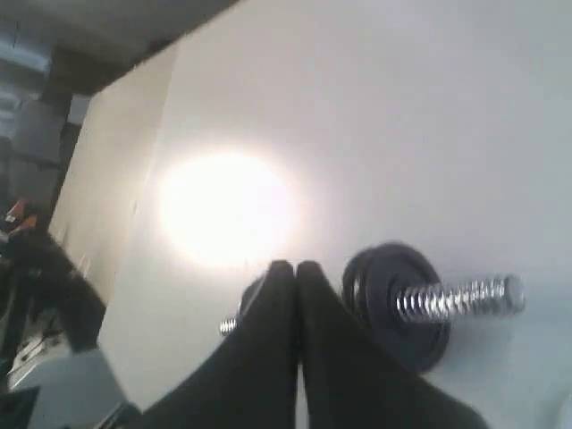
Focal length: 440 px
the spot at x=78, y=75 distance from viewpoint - 3.11 metres
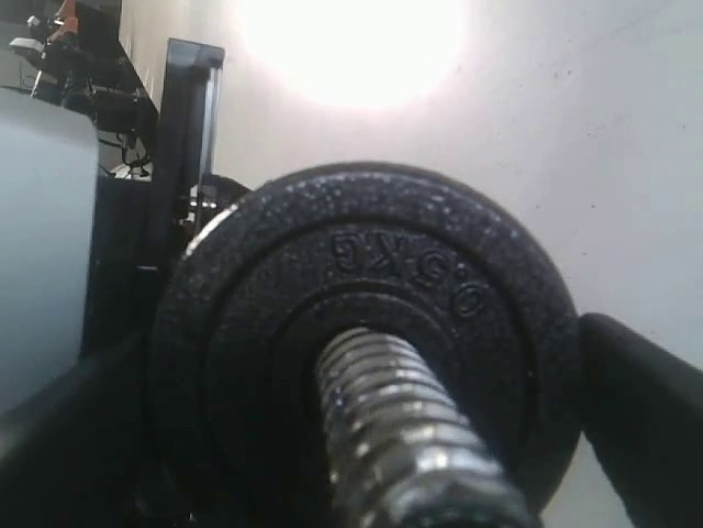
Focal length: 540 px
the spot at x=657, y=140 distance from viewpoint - 0.18 metres
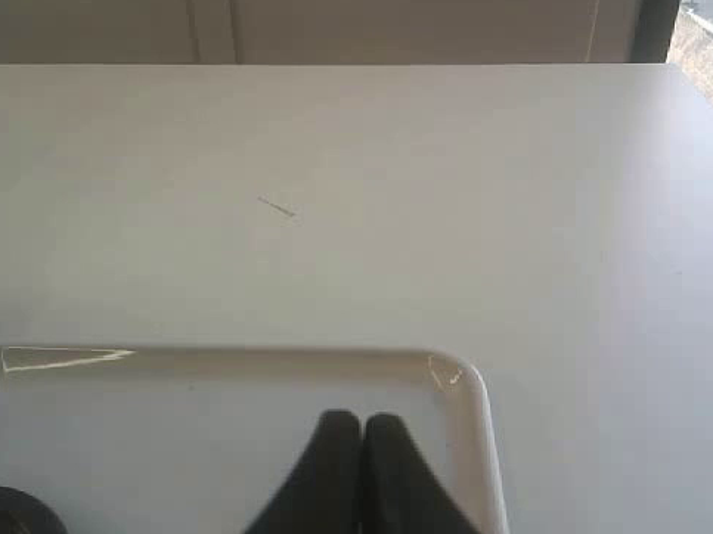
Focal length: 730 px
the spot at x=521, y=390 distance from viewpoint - 0.34 metres
